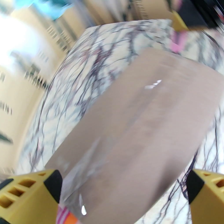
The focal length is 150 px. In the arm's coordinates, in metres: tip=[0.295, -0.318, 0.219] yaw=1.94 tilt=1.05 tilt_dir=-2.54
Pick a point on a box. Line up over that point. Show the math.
Box: pixel (137, 131)
Spot straight below the gripper: (133, 177)
Gap right in the image ≈ 0.008 m
Gap up in the image ≈ 0.045 m
Image right, in the arm's axes = (cos(yaw), sin(yaw)) = (cos(1.94), sin(1.94)) = (-0.361, 0.933)
Image up, in the arm's axes = (-sin(yaw), cos(yaw)) = (-0.933, -0.361)
Move = gap right × image right + gap up × image up = 0.008 × (-0.361, 0.933) + 0.045 × (-0.933, -0.361) = (-0.045, -0.009) m
Target = tip + move = (0.295, -0.318) + (-0.045, -0.009) = (0.250, -0.327) m
Length of the move = √((-0.045)² + (-0.009)²) = 0.046 m
Lined up before moving (within 0.02 m)? 0.046 ≥ 0.02, so no
